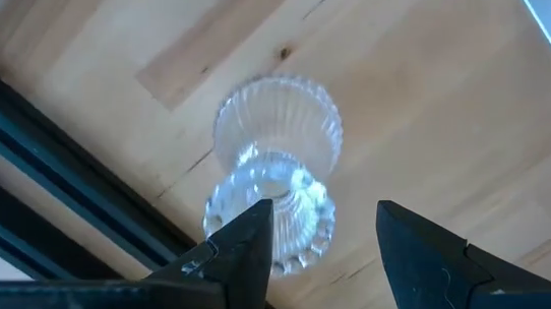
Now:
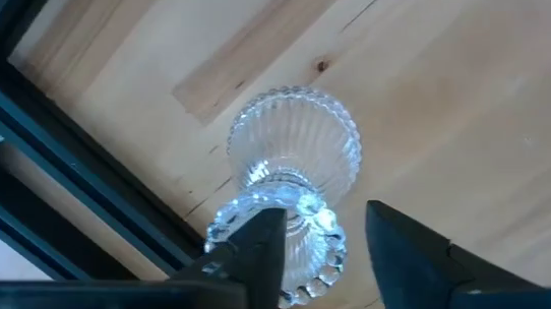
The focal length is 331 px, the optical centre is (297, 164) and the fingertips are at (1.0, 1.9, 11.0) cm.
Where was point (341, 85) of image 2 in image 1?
[307, 71]
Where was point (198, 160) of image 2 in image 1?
[166, 144]
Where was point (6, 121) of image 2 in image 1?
out of view
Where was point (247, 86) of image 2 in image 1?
[212, 72]
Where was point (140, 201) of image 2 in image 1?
[107, 187]
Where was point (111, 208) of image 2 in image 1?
[77, 195]
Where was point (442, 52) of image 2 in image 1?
[397, 42]
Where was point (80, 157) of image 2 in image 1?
[41, 142]
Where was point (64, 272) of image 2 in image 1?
[42, 270]
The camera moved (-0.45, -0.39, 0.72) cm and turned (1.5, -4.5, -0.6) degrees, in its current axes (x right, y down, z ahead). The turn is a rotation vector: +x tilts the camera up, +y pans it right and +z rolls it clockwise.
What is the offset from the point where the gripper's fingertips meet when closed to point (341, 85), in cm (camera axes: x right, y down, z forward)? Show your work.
Match in image 1: (307, 71)
Lens distortion: small
With the camera's turn undone = (307, 71) rotated by (-1.5, 4.5, 0.6) degrees = (334, 80)
Shift in x = 334 - 341 = -7 px, too small to triangulate
Estimated depth ~ 16.1 cm
Right of the camera = (x - centre x) * depth / focal length = (341 - 297) * 16.1 / 331 = 2.1 cm
Down from the camera = (y - centre y) * depth / focal length = (85 - 164) * 16.1 / 331 = -3.8 cm
Offset = (right, down, depth) - fingertips = (2.1, -3.8, 16.1) - (1.0, 1.9, 11.0) = (1.1, -5.7, 5.1) cm
Is that point where the fingertips would close? no
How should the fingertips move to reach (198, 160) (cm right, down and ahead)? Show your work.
Match in image 1: (166, 144)
Lens distortion: small
With the camera's turn undone = (166, 144) rotated by (-1.5, 4.5, 0.6) degrees = (196, 152)
Shift in y = 152 - 160 = -8 px, too small to triangulate
Estimated depth ~ 17.9 cm
Right of the camera = (x - centre x) * depth / focal length = (198 - 297) * 17.9 / 331 = -5.4 cm
Down from the camera = (y - centre y) * depth / focal length = (160 - 164) * 17.9 / 331 = -0.2 cm
Offset = (right, down, depth) - fingertips = (-5.4, -0.2, 17.9) - (1.0, 1.9, 11.0) = (-6.4, -2.1, 6.9) cm
Is that point where the fingertips would close? no
